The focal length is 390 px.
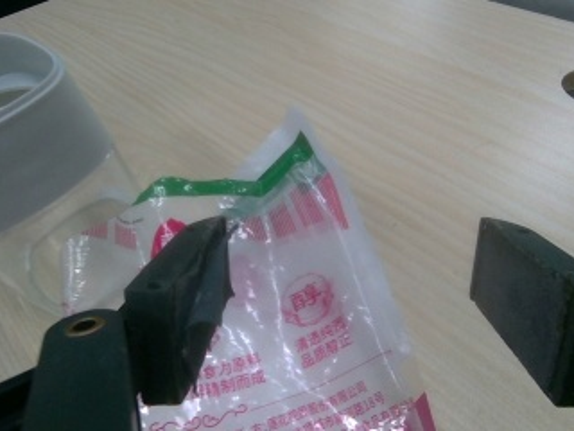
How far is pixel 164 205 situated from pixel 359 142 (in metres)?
0.144

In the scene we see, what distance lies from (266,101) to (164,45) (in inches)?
5.78

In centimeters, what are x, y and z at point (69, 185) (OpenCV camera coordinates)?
(-8.6, -1.2, 16.0)

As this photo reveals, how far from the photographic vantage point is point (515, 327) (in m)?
0.082

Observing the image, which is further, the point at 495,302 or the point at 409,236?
the point at 409,236

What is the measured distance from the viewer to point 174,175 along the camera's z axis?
262 mm

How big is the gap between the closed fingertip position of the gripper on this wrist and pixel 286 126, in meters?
0.084

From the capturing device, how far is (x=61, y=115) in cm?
14.8

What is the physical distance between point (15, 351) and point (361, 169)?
20.6 cm

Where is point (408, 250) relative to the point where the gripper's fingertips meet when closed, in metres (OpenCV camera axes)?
(0.047, 0.012, 0.090)

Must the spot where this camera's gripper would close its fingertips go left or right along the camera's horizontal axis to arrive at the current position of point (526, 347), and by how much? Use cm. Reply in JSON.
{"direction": "right", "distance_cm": 3.4}

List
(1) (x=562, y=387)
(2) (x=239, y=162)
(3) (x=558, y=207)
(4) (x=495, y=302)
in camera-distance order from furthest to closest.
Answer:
(2) (x=239, y=162) → (3) (x=558, y=207) → (4) (x=495, y=302) → (1) (x=562, y=387)

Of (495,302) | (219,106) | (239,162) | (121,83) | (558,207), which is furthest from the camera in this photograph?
(121,83)

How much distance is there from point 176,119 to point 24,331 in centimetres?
17.1

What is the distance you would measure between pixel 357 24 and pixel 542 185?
240 mm

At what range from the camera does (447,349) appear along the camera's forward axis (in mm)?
167

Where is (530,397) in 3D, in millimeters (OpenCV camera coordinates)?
(98, 74, 150)

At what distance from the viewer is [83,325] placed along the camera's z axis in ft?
0.224

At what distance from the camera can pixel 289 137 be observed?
7.01 inches

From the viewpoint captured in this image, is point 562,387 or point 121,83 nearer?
point 562,387

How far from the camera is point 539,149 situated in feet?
0.776

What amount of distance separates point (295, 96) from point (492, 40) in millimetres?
184

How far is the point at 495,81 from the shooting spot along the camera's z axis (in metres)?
0.287

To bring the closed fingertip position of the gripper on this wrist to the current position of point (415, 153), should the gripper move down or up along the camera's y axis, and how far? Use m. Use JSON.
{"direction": "up", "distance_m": 0.047}

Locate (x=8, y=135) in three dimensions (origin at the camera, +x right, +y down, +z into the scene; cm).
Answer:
(-9.2, -2.7, 13.6)

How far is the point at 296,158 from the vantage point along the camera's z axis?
176 millimetres
